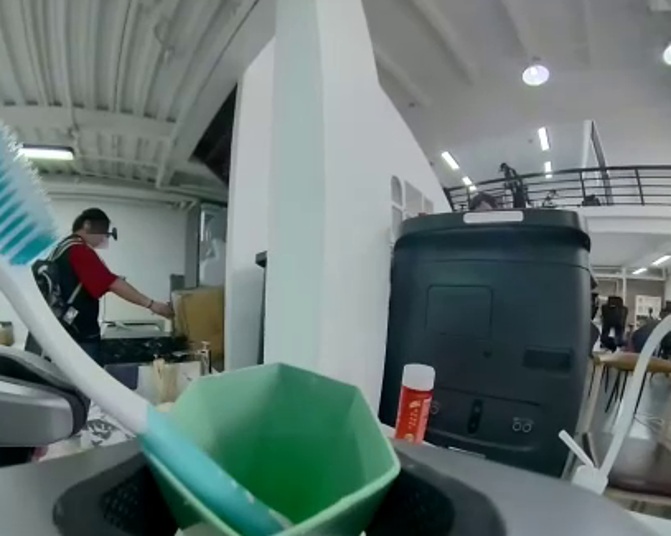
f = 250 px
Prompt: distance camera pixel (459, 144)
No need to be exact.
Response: around 564 centimetres

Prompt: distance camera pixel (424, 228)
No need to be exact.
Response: around 61 centimetres

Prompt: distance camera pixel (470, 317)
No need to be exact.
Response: around 58 centimetres

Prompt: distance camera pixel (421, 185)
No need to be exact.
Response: around 277 centimetres

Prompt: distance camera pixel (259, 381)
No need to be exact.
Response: around 9 centimetres

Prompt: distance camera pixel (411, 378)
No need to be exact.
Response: around 44 centimetres

